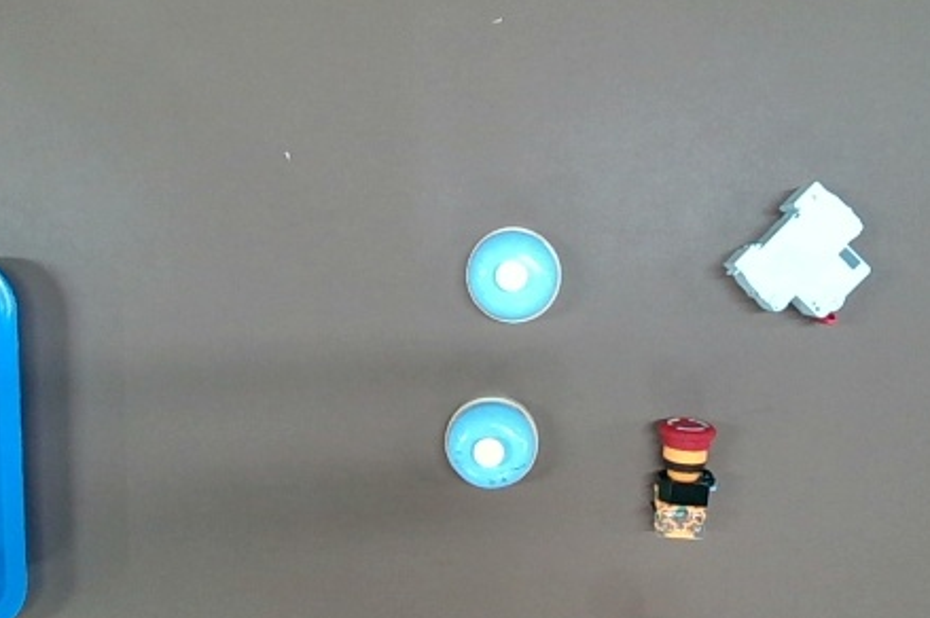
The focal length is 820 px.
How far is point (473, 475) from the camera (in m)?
0.546
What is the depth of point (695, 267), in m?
0.555
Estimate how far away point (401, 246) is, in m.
0.561
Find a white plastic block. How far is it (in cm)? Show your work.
Location: (806, 267)
Opposite edges: (761, 305), (852, 214)
Size in pixels = √((852 - 761)² + (305 - 214)²) = 129 px
Real size ≈ 8.0 cm
Depth = focal length · real size / size in pixels = 820 · 8.0 / 129 = 50.9 cm
